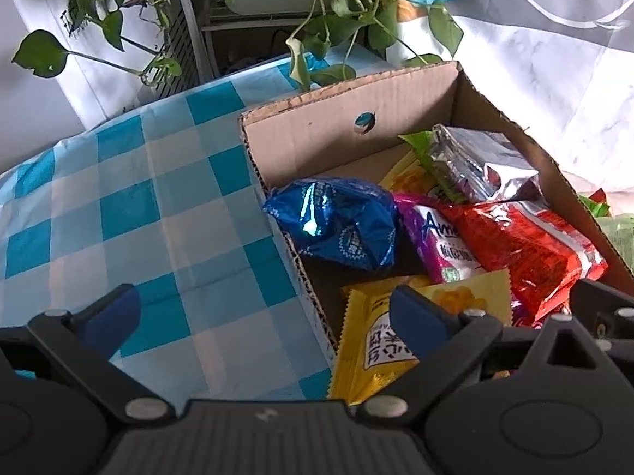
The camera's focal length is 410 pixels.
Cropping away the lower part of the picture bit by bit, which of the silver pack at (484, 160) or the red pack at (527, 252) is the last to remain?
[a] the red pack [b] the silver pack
b
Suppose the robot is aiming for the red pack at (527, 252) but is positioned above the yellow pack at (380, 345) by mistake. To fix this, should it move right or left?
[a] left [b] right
b
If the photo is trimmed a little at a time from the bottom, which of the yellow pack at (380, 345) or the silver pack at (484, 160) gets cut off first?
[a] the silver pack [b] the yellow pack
b
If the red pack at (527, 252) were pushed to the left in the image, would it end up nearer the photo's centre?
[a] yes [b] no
a
